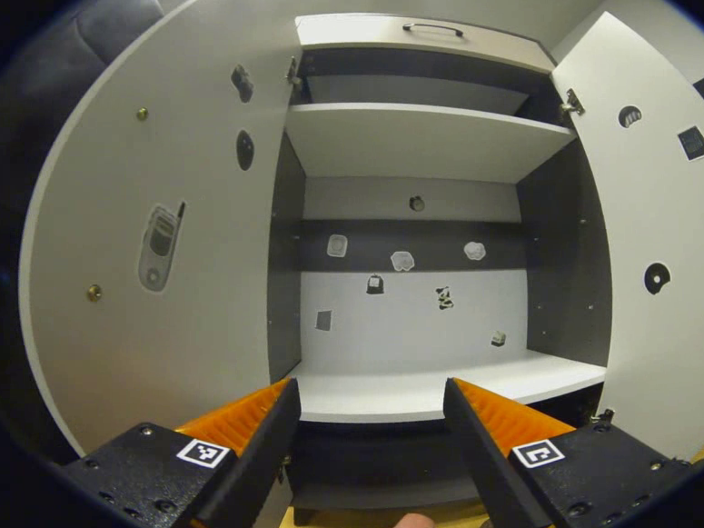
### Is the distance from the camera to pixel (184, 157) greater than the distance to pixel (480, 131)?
nope

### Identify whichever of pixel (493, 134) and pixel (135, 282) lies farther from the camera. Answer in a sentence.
Pixel (493, 134) lies farther out.

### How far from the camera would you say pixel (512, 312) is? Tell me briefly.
21.6 inches from the camera.

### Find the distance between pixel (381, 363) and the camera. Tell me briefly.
Somewhere near 20.7 inches.

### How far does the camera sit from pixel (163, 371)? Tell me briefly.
Roughly 4.7 inches from the viewpoint.

